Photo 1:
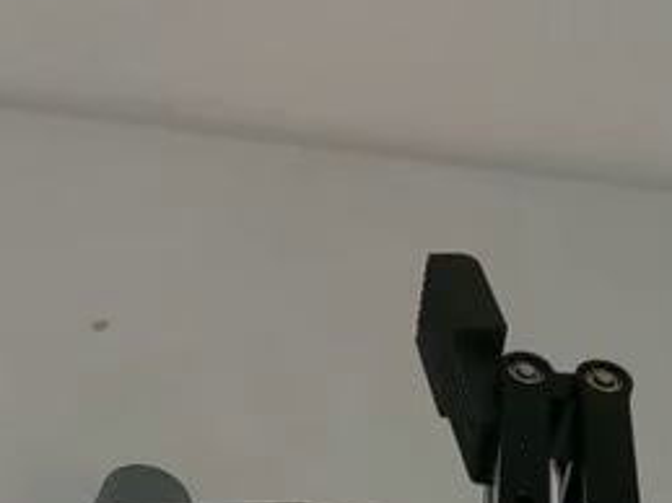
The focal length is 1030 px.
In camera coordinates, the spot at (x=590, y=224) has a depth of 45.7 cm.
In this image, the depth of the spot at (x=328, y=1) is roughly 48.2 cm.
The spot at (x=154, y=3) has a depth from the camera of 48.8 cm.
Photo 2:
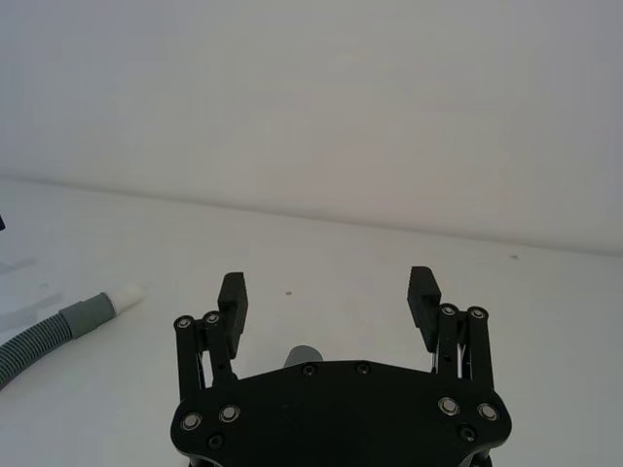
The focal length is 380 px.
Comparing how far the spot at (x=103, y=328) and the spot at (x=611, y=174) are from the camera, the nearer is the spot at (x=103, y=328).
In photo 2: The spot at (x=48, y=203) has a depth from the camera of 54.4 cm.
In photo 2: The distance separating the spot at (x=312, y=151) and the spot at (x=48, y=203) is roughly 38.8 cm.
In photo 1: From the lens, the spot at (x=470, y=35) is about 48.8 cm away.
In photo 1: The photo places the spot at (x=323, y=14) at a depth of 48.6 cm.
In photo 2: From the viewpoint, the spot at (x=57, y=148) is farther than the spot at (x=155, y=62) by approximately 12.0 cm.
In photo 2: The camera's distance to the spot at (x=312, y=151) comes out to 48.5 cm.
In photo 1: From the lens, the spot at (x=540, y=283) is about 41.6 cm away.
